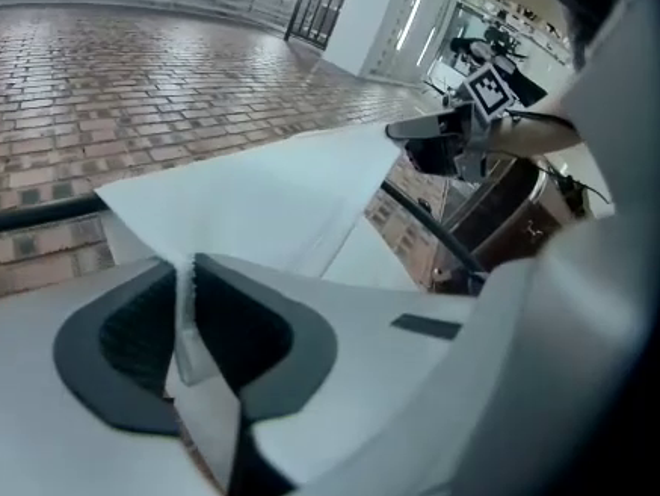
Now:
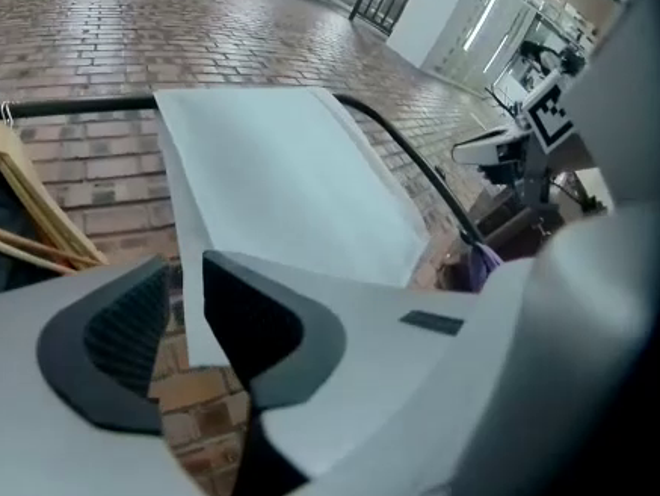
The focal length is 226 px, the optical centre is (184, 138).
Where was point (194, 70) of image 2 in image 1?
[134, 121]
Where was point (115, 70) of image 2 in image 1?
[42, 133]
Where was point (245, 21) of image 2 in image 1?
[185, 57]
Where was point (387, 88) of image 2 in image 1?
[335, 104]
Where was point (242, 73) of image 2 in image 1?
[188, 117]
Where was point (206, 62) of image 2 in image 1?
[147, 110]
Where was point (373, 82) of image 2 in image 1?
[321, 101]
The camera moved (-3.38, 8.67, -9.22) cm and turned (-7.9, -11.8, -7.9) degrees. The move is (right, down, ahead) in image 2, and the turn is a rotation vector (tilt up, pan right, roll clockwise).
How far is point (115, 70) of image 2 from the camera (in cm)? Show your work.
In image 1: (42, 133)
Lens distortion: too large to triangulate
Depth: about 74.8 cm
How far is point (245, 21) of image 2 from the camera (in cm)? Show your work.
In image 1: (185, 57)
Lens distortion: too large to triangulate
Depth: about 141.2 cm
